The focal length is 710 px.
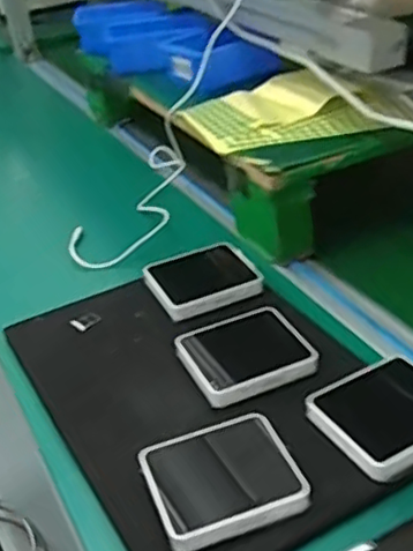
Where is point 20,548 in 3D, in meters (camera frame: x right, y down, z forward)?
(-0.341, 0.498, 1.299)

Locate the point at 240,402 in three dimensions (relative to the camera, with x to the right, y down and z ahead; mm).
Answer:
(27, 102, 571)

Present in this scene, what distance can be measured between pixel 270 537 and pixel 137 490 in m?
0.101

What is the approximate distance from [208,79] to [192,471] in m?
0.548

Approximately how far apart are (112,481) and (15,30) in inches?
62.61

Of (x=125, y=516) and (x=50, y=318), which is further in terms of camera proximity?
(x=50, y=318)

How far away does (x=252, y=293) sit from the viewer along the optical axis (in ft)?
2.288

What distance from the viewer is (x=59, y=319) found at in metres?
0.695

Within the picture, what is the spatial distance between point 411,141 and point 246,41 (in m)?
0.291

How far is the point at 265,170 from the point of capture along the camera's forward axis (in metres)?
0.710

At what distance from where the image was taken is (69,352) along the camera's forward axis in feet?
2.152

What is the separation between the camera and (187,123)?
0.834 meters

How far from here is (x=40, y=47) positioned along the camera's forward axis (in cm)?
163.4

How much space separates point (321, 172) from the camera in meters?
0.716

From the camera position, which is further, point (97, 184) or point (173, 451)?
point (97, 184)

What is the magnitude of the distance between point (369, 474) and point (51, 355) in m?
0.311

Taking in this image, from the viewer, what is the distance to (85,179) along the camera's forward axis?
194.2 cm

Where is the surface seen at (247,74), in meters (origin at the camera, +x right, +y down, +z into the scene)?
(0.055, -0.270, 0.960)

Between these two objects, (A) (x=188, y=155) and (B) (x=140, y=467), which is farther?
(A) (x=188, y=155)

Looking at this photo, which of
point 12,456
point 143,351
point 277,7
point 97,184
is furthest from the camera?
point 97,184

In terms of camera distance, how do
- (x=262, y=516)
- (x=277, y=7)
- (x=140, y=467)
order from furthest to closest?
(x=277, y=7)
(x=140, y=467)
(x=262, y=516)

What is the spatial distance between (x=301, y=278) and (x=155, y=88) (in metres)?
0.414

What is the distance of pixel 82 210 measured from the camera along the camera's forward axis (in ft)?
6.795
